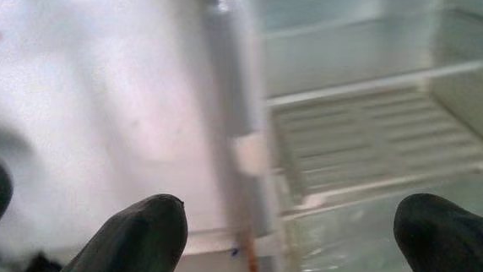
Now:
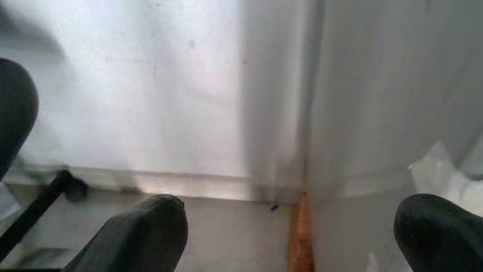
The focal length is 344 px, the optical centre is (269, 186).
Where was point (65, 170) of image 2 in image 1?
[40, 256]
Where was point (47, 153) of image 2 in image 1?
[23, 241]
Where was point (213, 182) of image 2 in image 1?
hidden
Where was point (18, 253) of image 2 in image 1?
out of view
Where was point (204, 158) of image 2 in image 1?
hidden
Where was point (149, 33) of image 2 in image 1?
[100, 121]
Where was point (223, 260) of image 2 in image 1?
out of view
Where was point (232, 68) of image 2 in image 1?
[169, 136]
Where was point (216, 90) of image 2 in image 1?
[160, 157]
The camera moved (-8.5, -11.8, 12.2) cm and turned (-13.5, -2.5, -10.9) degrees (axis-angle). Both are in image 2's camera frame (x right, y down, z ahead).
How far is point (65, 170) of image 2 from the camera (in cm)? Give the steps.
Same point in image 1: (40, 256)
Lens distortion: small
With the camera's turn undone = (40, 256) rotated by (13.5, 2.5, 10.9) degrees = (61, 132)
Shift in y = 132 - 170 = -38 px
Pixels from centre = 132 - 186 = -54 px
Depth = (focal length * move down - pixels from centre * move ahead) / shift = (344 * (-11.8) - (-54) * 12.2) / (-38) = (-4059.2 - (-658.8)) / (-38) = -3400.4 / (-38) = 89.5 cm
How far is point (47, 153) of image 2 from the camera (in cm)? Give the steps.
Same point in image 1: (23, 241)
Lens distortion: small
With the camera's turn undone = (23, 241) rotated by (13.5, 2.5, 10.9) degrees = (45, 115)
Shift in y = 115 - 153 = -38 px
Pixels from centre = 115 - 186 = -71 px
Depth = (focal length * move down - pixels from centre * move ahead) / shift = (344 * (-11.8) - (-71) * 12.2) / (-38) = (-4059.2 - (-866.2)) / (-38) = -3193 / (-38) = 84.0 cm
